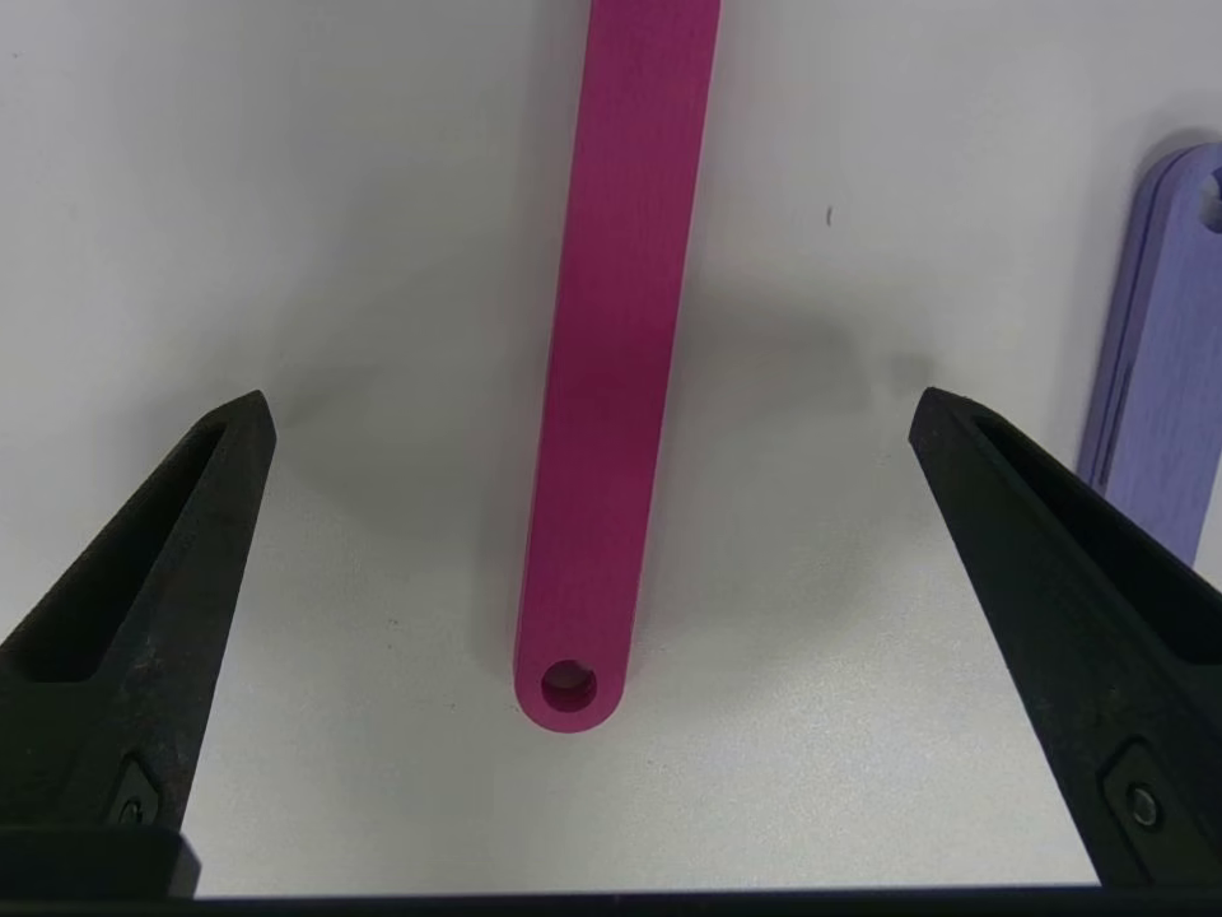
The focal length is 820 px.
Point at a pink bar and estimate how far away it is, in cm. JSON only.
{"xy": [649, 49], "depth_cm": 11.3}
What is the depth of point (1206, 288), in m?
0.12
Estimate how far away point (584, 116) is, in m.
0.11
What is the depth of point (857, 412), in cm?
13.4
